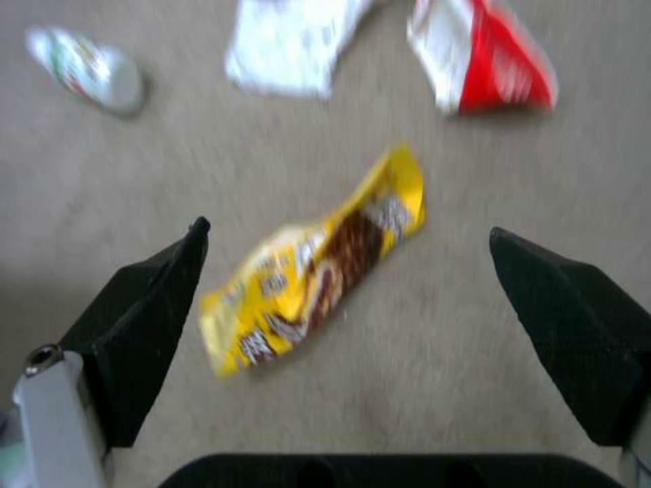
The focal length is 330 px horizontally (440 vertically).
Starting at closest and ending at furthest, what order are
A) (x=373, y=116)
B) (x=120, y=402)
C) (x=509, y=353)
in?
(x=120, y=402) < (x=509, y=353) < (x=373, y=116)

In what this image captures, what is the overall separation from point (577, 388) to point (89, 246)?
383mm

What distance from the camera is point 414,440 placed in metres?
0.20

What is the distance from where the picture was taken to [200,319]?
237 millimetres

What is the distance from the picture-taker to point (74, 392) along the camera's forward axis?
6.2 cm

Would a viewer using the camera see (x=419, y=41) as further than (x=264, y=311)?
Yes

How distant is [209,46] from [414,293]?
0.916 ft

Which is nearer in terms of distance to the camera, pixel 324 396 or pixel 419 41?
pixel 324 396

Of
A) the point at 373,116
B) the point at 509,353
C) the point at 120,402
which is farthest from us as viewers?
the point at 373,116

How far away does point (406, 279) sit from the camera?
23.4 centimetres

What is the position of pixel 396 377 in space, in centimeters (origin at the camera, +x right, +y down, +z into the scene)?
(4.5, 6.4, 21.3)

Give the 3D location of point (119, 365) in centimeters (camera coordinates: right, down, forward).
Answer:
(-4.5, 2.0, 7.1)

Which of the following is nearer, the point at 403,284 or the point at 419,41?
the point at 403,284

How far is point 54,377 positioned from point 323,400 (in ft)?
0.55

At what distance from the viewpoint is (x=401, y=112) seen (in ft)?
0.93

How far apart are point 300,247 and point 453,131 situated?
14.4cm

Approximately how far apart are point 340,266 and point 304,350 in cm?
5.1

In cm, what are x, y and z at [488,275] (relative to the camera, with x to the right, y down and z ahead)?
(11.2, 1.6, 22.8)

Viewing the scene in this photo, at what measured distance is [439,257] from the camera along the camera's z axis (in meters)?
0.24

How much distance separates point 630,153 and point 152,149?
396 mm

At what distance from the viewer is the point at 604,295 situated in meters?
0.08

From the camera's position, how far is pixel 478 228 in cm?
24.0

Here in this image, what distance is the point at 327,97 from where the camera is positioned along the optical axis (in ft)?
0.98
